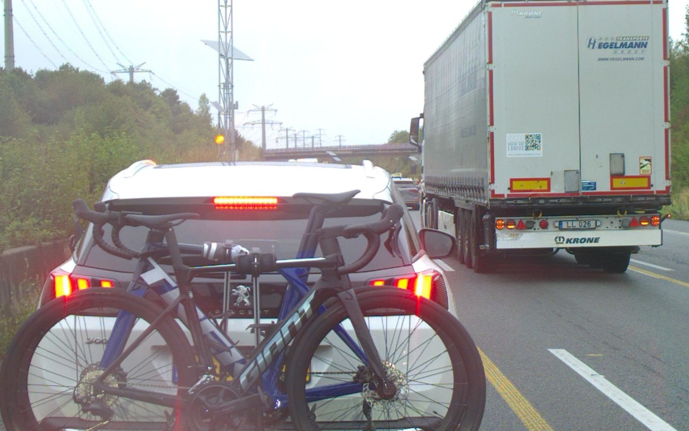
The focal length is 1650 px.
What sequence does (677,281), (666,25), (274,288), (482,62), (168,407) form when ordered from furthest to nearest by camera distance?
(482,62) > (677,281) > (666,25) > (168,407) > (274,288)

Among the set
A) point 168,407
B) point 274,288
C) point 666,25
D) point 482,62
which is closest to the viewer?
point 274,288

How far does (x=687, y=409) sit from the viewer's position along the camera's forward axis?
10987 millimetres

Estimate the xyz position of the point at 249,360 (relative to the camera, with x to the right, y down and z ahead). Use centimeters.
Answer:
(-35, 53, 605)

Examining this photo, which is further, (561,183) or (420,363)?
(561,183)

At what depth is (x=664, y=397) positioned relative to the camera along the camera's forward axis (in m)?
11.5

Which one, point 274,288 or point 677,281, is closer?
point 274,288

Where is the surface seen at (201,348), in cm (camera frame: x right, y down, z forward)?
(-52, 48, 596)

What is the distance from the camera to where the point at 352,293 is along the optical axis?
577cm

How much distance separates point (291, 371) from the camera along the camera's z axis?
5.79 meters

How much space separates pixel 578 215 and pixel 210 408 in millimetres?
21057

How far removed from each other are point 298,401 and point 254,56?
63.0 m

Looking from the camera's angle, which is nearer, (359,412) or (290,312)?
(290,312)

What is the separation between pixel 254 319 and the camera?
6128mm

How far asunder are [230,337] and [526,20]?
16986 mm

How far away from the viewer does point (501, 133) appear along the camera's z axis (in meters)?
22.3

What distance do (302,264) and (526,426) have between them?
15.5 feet

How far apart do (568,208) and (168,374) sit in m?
16.9

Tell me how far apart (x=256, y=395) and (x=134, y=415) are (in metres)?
0.69

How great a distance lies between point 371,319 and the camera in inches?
219

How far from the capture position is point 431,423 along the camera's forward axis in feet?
20.1

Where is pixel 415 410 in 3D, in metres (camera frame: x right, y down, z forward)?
(0.26, 0.70, 5.98)

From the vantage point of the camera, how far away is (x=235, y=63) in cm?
6489
